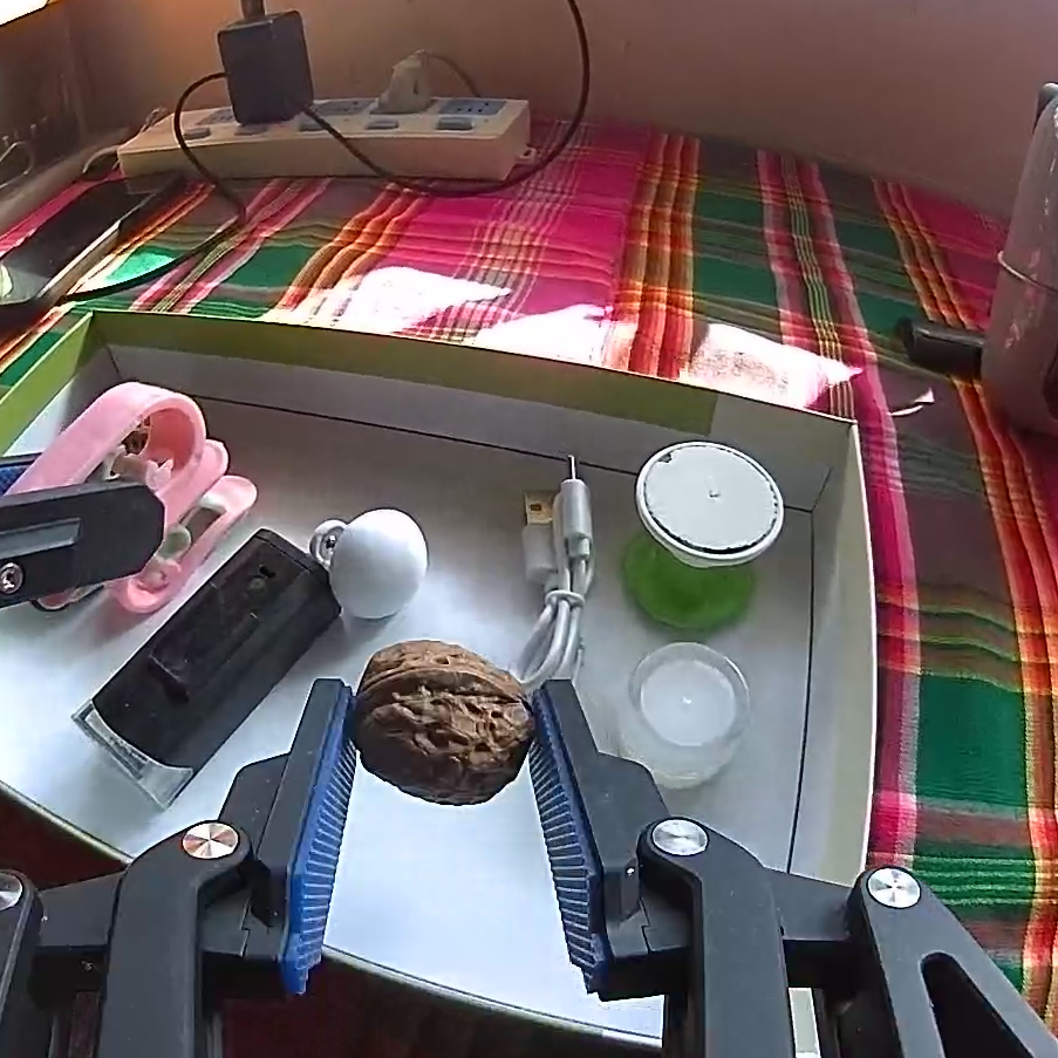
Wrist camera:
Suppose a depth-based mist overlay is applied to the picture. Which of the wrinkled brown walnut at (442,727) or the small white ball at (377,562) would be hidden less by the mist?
the wrinkled brown walnut
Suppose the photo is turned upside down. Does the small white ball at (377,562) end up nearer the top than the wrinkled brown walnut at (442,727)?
no
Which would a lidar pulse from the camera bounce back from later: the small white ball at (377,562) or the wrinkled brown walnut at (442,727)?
the small white ball
